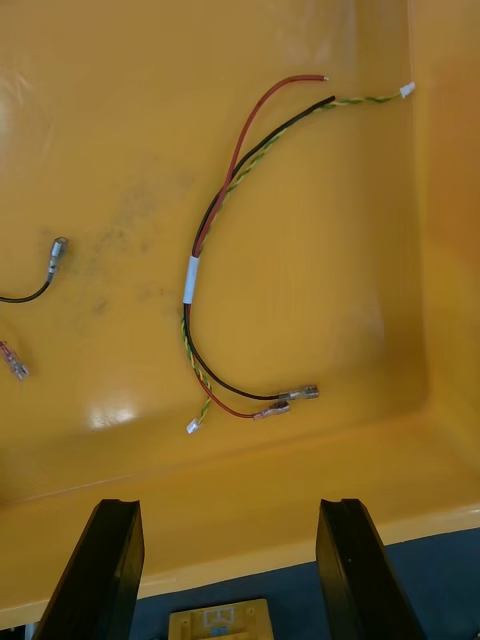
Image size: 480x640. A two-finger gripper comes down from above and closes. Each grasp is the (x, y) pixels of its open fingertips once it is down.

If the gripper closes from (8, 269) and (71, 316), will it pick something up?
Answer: No

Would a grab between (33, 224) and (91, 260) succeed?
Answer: Yes

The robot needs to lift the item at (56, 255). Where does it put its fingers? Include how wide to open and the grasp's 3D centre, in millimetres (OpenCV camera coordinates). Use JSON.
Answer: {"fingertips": [[25, 249], [79, 282]], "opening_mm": 28, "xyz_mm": [-84, -25, 185]}

